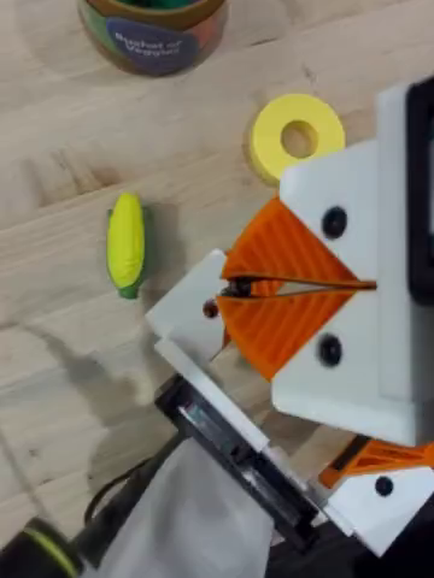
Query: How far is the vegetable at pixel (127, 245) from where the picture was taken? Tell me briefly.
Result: 366 mm from the camera.
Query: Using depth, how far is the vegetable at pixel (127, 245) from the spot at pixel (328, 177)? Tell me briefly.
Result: About 251 mm, straight-line.
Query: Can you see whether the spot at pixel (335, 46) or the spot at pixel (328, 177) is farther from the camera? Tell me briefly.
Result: The more distant is the spot at pixel (335, 46).
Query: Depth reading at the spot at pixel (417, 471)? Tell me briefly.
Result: Roughly 233 mm from the viewpoint.
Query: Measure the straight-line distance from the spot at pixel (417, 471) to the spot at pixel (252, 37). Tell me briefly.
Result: Best guess: 400 mm.
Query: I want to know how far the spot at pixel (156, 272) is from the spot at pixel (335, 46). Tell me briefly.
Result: Close to 287 mm.
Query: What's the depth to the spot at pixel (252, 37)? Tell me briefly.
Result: Close to 432 mm.
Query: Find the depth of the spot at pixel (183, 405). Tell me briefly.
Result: It's 206 mm away.
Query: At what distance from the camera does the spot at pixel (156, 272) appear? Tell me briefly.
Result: It's roughly 399 mm from the lens.
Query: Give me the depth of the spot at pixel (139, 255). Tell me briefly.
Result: 368 mm or so.
